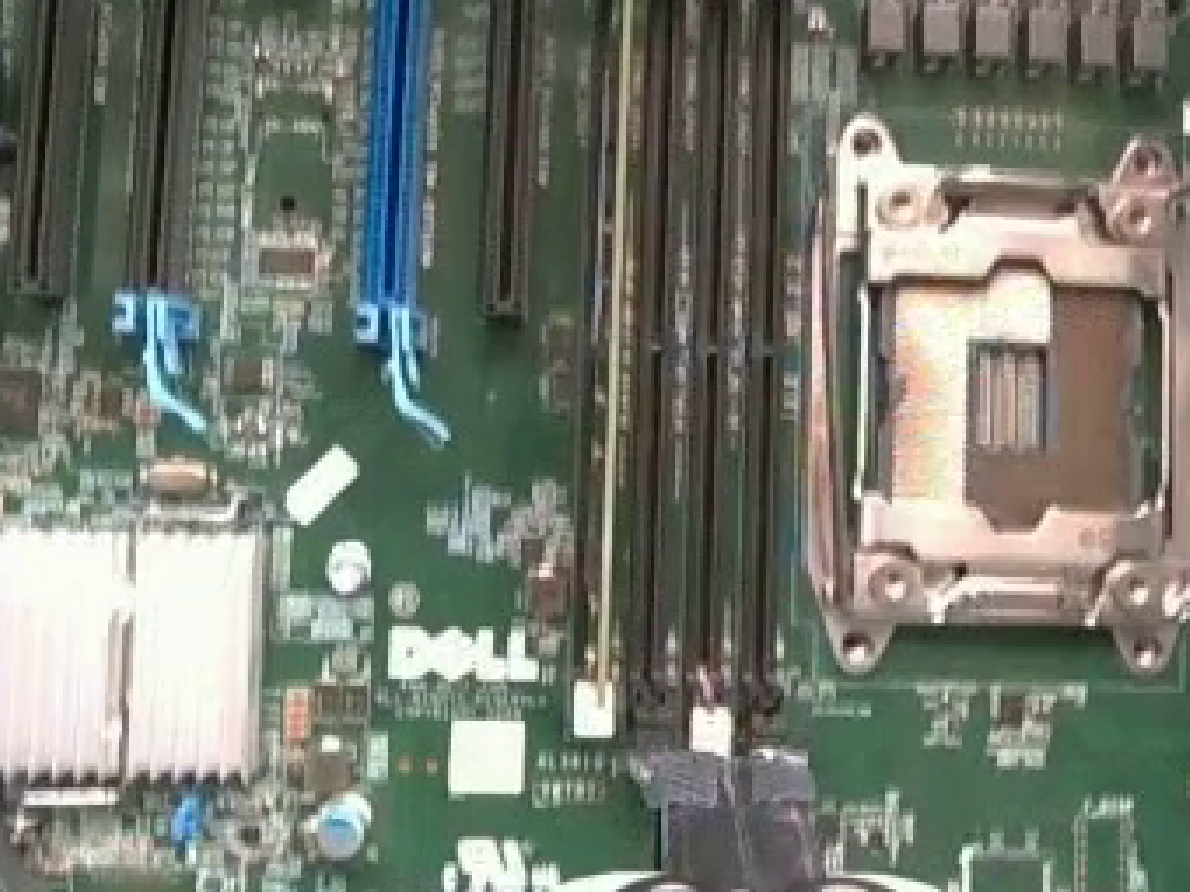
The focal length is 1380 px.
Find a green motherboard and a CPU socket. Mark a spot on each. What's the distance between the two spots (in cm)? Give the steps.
Green motherboard: at (1013, 767), depth ≈ 25.7 cm
CPU socket: at (999, 313), depth ≈ 26.1 cm
Gap in the image plane ≈ 8.5 cm
Depth gap = 26.1 − 25.7 = 0.4 cm
Distance = √(gap in the image plane² + depth gap²) = √(8.5² + 0.4²) = 8.5 cm
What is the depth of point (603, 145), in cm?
25.6
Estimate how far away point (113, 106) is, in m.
0.251
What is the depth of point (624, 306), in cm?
25.4
